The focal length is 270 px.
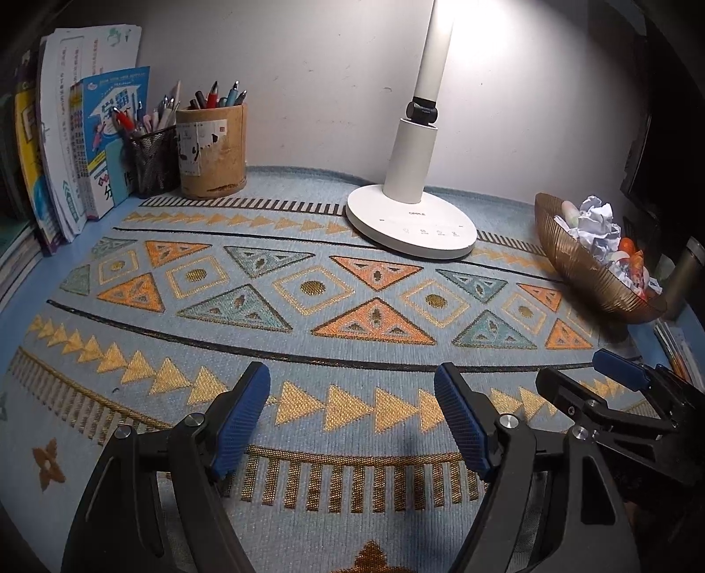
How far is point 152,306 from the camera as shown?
168 millimetres

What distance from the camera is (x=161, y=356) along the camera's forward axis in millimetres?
141

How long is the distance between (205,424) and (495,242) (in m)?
0.36

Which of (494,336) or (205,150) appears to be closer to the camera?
(494,336)

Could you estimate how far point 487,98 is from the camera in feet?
0.90

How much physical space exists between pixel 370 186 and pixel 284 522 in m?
0.36

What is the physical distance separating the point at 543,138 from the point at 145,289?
0.55 meters

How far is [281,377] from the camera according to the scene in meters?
0.15

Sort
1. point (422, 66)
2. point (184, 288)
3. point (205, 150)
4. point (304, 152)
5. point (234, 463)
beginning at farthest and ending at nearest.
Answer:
1. point (304, 152)
2. point (205, 150)
3. point (422, 66)
4. point (184, 288)
5. point (234, 463)

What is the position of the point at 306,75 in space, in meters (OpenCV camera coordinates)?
(-0.058, -0.294, 0.272)

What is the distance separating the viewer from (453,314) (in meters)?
0.21

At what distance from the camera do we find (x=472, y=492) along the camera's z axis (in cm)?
10.6

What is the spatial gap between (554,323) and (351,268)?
0.705 feet

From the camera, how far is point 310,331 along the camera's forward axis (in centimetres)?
17.8

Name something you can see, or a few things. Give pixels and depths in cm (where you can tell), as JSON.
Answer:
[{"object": "black mesh cup", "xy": [152, 161]}, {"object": "wooden pen cup", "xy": [212, 151], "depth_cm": 26.1}]

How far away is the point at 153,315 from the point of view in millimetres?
162

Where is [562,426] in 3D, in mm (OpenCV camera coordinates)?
(157, 98, 135)

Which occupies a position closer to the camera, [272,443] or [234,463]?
[234,463]
